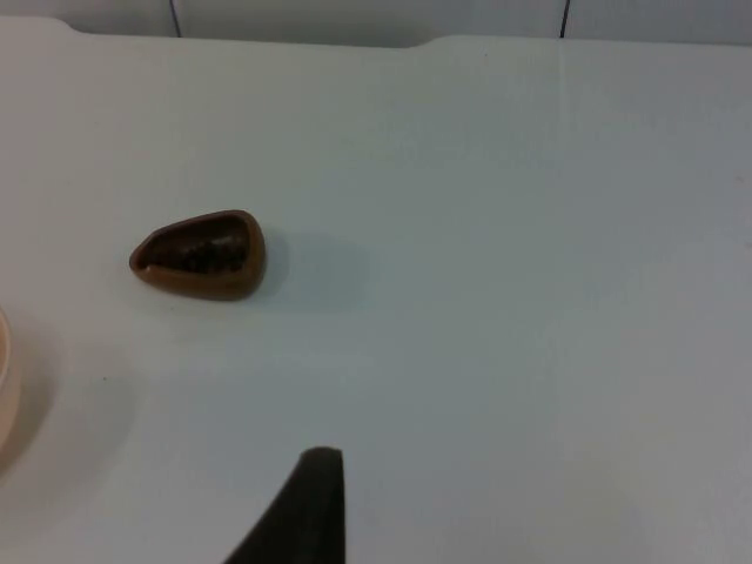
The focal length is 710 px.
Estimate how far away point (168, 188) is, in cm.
58.8
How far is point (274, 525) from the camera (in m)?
0.091
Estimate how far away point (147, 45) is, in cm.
73.1
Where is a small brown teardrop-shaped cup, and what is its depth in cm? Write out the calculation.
Pixel: (209, 257)
Opposite edges: (132, 254), (264, 254)
Apparent span = 264 - 132 = 132 px
Real span ~ 9.3 cm
Depth = focal length * real span / apparent span = 710 * 9.3 / 132 = 50.0 cm
